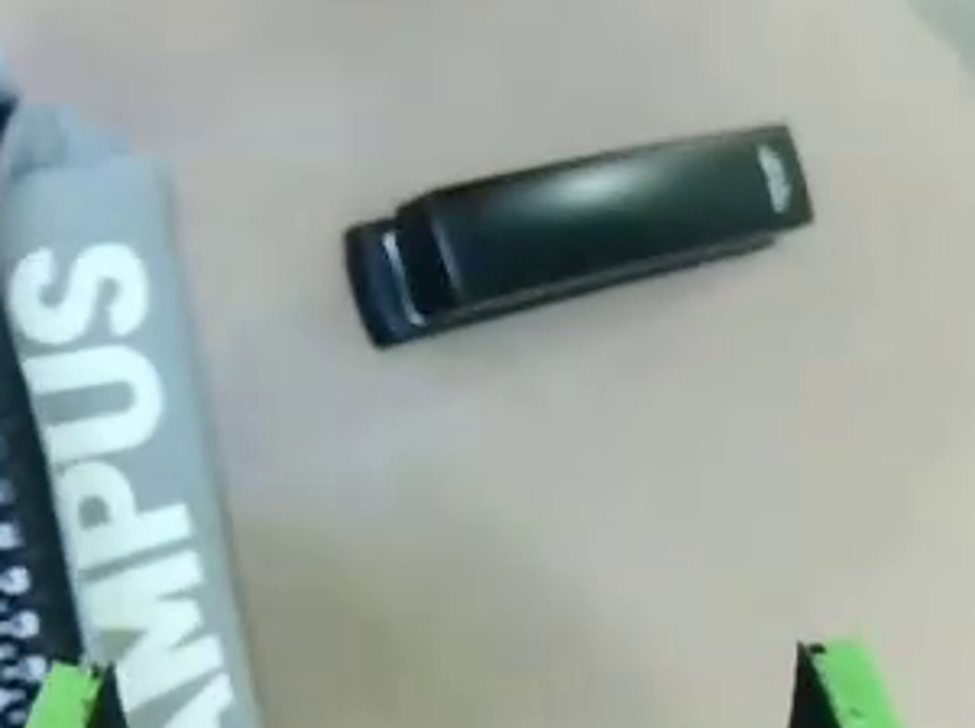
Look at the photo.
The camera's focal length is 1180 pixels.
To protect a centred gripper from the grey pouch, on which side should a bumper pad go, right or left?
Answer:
left
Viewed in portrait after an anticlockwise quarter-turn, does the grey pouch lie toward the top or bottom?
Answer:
bottom
